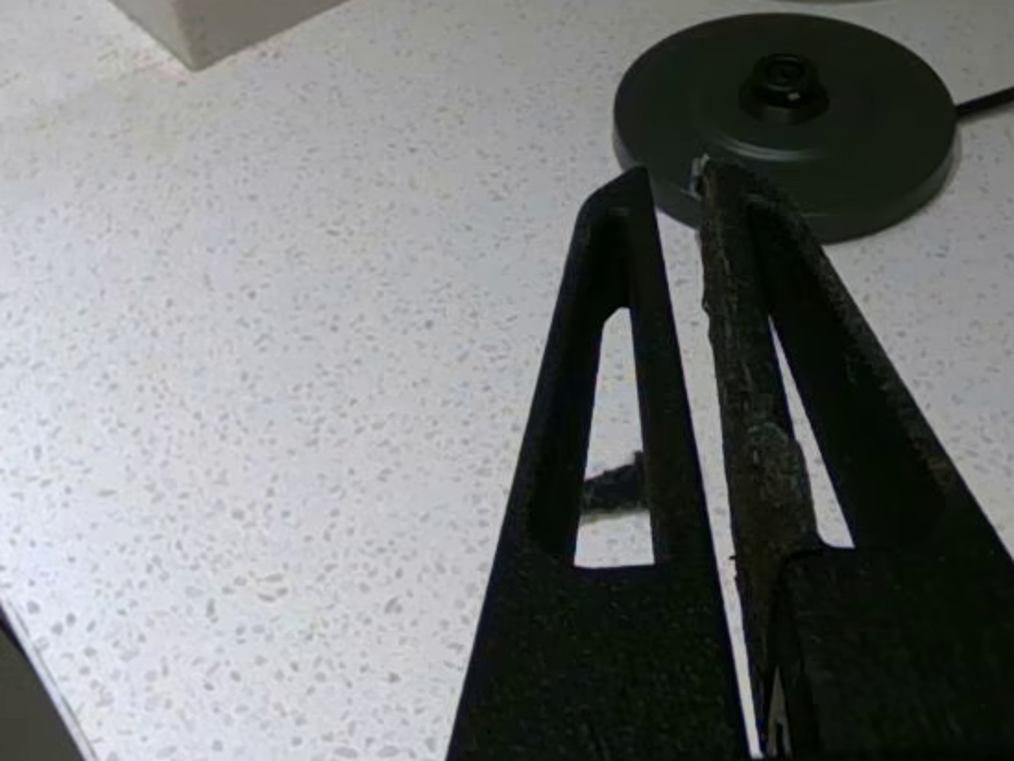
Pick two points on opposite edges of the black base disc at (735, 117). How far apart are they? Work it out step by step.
True span ≈ 13.5 cm
Edges: (616, 103), (953, 145)
Span in the image = √((953 - 616)² + (145 - 103)²) = 340 px
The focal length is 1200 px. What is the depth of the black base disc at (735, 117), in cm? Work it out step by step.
Depth = focal length × true span / span in the image = 1200 × 13.5 / 340 = 47.6 cm
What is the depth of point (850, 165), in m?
0.455
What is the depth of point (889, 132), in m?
0.468
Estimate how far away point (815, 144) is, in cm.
46.4
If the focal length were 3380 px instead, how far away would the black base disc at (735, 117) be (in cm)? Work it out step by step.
Depth = focal length × true span / span in the image = 3380 × 13.5 / 340 = 134.2 cm
